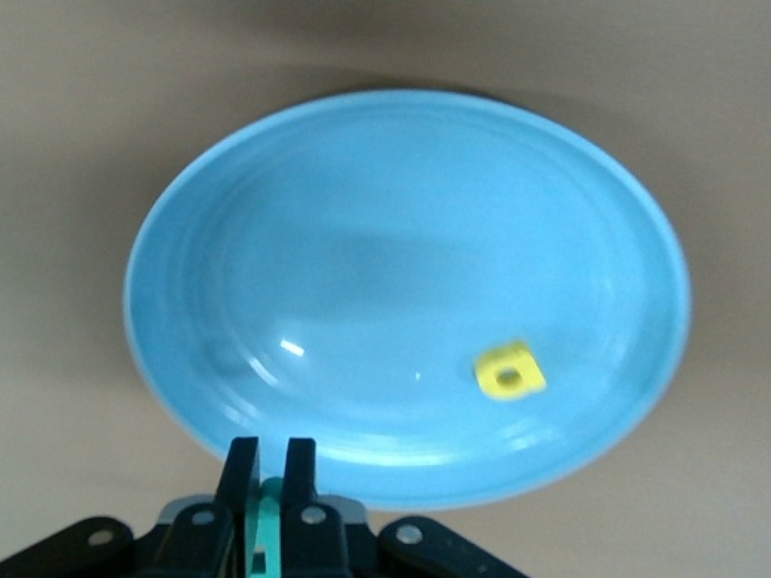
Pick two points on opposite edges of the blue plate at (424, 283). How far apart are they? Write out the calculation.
Physical span ≈ 19.2 cm
Opposite edges: (147, 217), (672, 375)
Span in the image = sqrt((672 - 147)^2 + (375 - 217)^2) = 548 px
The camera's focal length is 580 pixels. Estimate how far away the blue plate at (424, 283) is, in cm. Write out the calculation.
Distance from the camera = focal length * physical span / span in the image = 580 * 19.2 / 548 = 20.3 cm
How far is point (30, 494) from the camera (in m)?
0.343
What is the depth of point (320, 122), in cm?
17.9
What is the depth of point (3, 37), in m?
0.184
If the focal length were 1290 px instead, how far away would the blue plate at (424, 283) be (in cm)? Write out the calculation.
Distance from the camera = focal length * physical span / span in the image = 1290 * 19.2 / 548 = 45.2 cm
